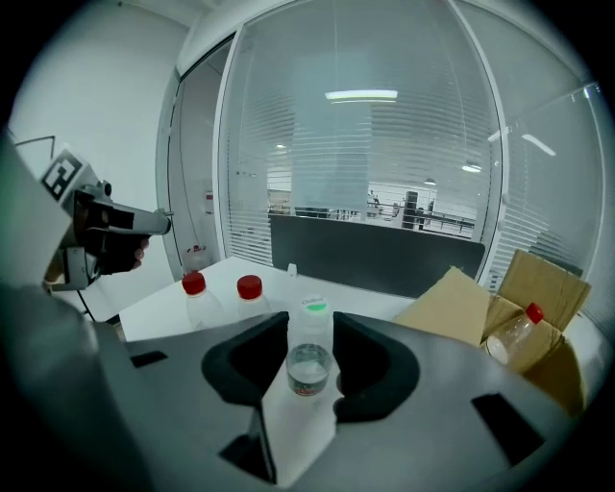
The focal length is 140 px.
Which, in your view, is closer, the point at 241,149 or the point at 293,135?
the point at 293,135

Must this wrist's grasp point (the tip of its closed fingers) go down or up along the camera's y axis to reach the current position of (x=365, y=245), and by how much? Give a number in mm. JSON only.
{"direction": "up", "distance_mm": 46}

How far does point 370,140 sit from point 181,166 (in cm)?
209.9

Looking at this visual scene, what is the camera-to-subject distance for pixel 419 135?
35.4 centimetres

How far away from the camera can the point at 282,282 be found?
0.58 meters

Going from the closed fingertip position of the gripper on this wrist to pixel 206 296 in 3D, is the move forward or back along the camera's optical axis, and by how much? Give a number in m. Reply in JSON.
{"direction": "forward", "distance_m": 0.074}

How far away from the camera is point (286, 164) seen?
57.5cm

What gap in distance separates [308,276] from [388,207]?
41.1 cm

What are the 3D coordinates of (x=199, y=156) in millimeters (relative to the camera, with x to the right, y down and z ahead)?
(-1444, -1162, 1489)

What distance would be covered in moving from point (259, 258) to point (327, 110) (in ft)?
2.42

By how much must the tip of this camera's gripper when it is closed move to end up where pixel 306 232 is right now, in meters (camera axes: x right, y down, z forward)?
(-0.001, -0.097, 0.440)

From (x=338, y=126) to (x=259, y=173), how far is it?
40.1cm

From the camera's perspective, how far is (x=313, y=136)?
1.639 ft

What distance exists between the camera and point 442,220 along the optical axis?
0.40 meters

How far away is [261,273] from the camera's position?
63.4 centimetres

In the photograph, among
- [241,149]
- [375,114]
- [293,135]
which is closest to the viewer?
[375,114]

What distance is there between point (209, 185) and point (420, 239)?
2300 mm

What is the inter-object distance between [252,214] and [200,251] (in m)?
1.45

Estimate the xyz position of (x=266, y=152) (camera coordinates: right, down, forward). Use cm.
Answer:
(-18.9, -41.7, 58.7)

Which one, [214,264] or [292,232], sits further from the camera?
[214,264]

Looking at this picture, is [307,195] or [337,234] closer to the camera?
[337,234]

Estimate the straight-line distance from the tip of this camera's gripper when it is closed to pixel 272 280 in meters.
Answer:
0.51

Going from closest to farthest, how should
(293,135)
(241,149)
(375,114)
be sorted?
(375,114), (293,135), (241,149)

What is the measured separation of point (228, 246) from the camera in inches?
31.98

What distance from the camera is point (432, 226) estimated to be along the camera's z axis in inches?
16.68

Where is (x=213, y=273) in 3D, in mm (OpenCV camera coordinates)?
(-437, 138, 598)

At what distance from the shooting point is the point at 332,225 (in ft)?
1.65
